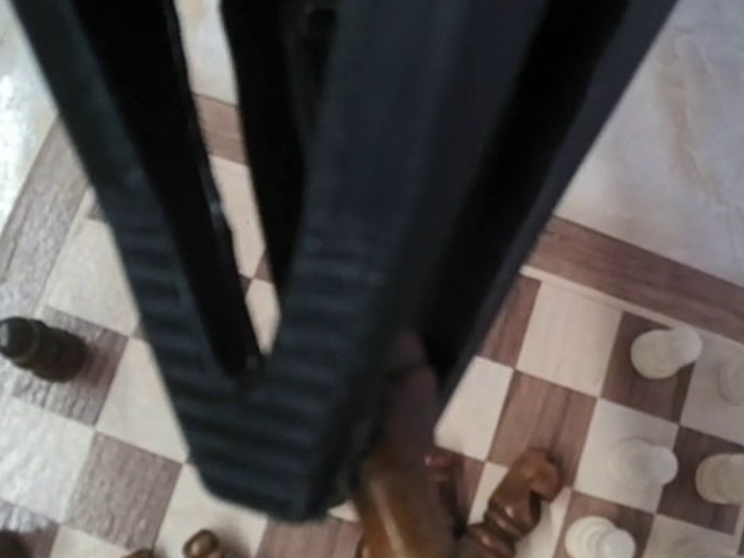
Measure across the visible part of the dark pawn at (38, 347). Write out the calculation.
Physical size ≈ 1.3 cm
Edges: (28, 368), (49, 326)
Size in the image = √((49 - 28)² + (368 - 326)²) = 47 px
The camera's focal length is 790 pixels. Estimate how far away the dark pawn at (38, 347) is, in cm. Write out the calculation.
Depth = focal length · physical size / size in the image = 790 · 1.3 / 47 = 21.9 cm
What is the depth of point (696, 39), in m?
0.321
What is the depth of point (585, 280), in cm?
26.1
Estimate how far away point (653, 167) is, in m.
0.303
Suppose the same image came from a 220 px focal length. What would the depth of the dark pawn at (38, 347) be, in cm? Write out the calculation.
Depth = focal length · physical size / size in the image = 220 · 1.3 / 47 = 6.1 cm
